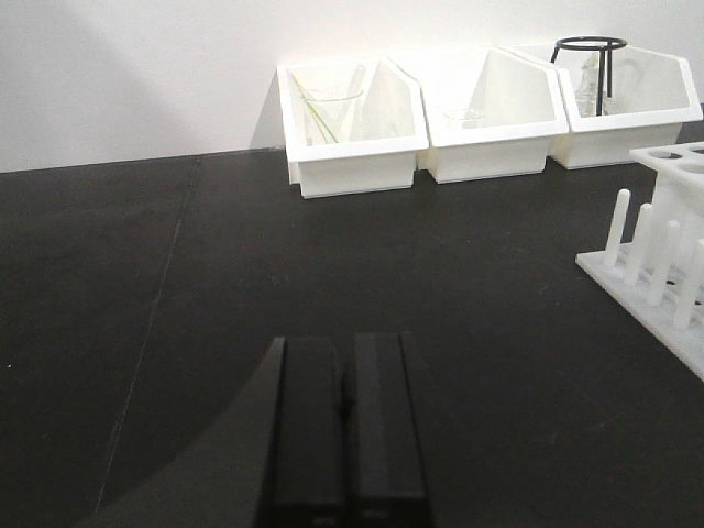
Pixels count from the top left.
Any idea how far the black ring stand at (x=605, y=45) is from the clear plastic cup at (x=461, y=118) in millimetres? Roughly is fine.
220
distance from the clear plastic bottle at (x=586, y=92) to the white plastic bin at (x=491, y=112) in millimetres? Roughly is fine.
128
